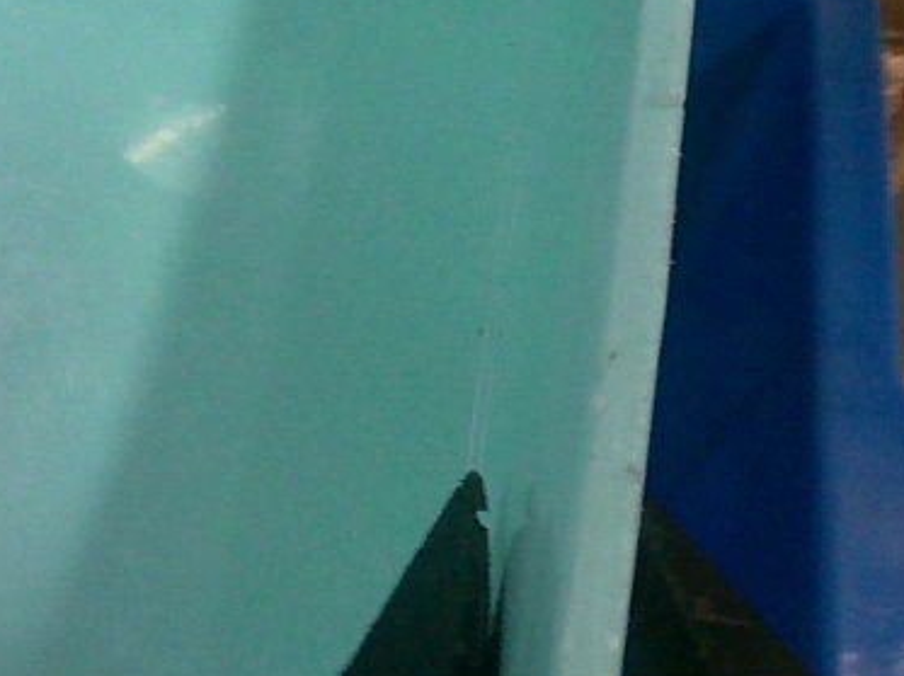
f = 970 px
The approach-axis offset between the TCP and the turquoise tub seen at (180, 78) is 9.3 cm.
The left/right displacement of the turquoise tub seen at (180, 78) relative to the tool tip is 6.2 cm to the left.
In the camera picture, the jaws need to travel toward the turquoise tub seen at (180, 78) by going up.
